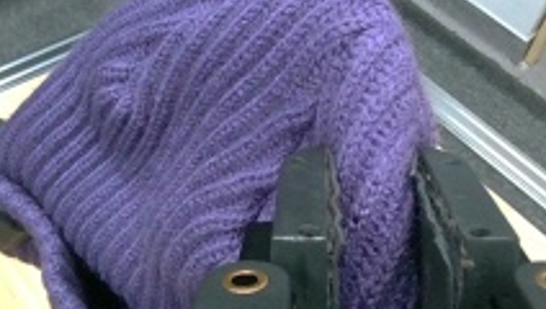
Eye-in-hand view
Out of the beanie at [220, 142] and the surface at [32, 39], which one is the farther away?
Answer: Of the beanie at [220, 142] and the surface at [32, 39], the one farther from the camera is the surface at [32, 39].
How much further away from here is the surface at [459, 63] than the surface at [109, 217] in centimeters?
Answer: Depth-wise, the surface at [459, 63] exceeds the surface at [109, 217] by 126.0 cm.
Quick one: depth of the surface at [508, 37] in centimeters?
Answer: The surface at [508, 37] sits 141.6 cm from the camera.
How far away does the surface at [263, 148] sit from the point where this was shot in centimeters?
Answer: Relative to the camera, the surface at [263, 148] sits at a depth of 12.6 cm.
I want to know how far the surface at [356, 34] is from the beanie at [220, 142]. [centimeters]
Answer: The surface at [356, 34] and the beanie at [220, 142] are 4.2 cm apart.
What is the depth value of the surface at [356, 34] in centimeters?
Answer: The surface at [356, 34] lies at roughly 11.4 cm from the camera.
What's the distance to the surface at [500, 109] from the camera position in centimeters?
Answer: The surface at [500, 109] is at a depth of 133.4 cm.
